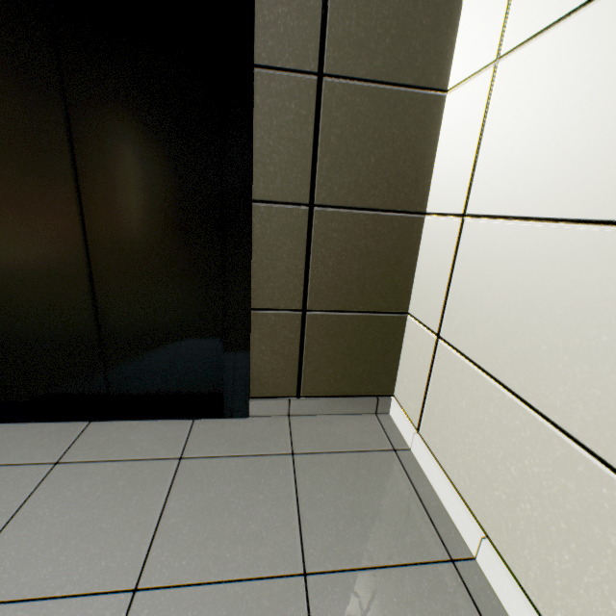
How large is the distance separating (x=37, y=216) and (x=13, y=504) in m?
1.16

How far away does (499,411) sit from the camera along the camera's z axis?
38.6 inches

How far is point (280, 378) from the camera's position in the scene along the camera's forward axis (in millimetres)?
1647

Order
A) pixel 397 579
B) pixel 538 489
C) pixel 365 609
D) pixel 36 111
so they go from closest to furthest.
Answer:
pixel 538 489, pixel 365 609, pixel 397 579, pixel 36 111

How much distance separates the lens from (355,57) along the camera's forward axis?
1237mm

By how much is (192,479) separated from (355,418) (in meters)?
0.88

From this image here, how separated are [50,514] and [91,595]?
38 centimetres

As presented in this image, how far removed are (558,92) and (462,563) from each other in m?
1.44

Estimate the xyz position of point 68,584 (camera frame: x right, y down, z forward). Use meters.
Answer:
(-0.70, 0.81, 0.90)

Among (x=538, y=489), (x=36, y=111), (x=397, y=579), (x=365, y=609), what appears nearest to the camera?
(x=538, y=489)

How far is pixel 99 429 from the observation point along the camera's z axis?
4.94ft

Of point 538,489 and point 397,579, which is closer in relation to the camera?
point 538,489

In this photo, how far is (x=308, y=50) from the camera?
1.21 m

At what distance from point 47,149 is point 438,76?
66.0 inches

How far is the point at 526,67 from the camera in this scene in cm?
91

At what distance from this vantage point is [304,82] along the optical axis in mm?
1242

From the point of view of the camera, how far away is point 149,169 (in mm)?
1372

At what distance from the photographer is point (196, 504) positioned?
1167 mm

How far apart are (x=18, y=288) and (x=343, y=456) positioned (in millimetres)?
1724

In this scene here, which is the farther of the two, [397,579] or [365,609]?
[397,579]

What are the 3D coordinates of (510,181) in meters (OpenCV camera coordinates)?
(0.63, -0.39, 0.96)

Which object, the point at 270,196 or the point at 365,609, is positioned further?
the point at 270,196

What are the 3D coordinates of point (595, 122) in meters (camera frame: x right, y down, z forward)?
(0.67, -0.43, 0.71)
